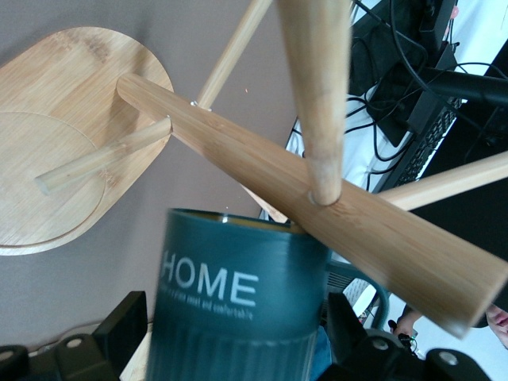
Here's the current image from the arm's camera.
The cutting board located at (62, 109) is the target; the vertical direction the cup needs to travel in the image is up.
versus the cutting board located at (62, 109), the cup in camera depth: closer
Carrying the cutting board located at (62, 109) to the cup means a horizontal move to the right in the frame.
